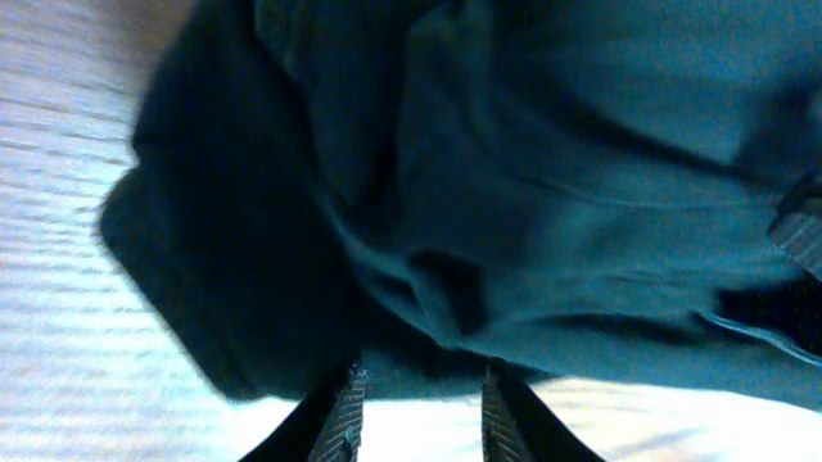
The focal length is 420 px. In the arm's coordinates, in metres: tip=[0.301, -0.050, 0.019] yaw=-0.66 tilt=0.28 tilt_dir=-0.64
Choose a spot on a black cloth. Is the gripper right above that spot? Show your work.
Black cloth: pixel (418, 196)
Where the gripper would land: (385, 311)
Offset right in the image ~ 0.009 m
Offset up in the image ~ 0.035 m
Image right, in the arm's axes = (cos(yaw), sin(yaw)) = (cos(-0.66), sin(-0.66)) = (0.790, -0.613)
Image up, in the arm's axes = (-sin(yaw), cos(yaw)) = (0.613, 0.790)
Move = offset right * image right + offset up * image up = 0.009 * (0.790, -0.613) + 0.035 * (0.613, 0.790) = (0.029, 0.022) m
New position = tip + move = (0.301, -0.050) + (0.029, 0.022) = (0.330, -0.028) m
Distance to move = sqrt(0.029**2 + 0.022**2) = 0.036 m
Lined up (within 0.02 m)? 0.036 >= 0.02, so no
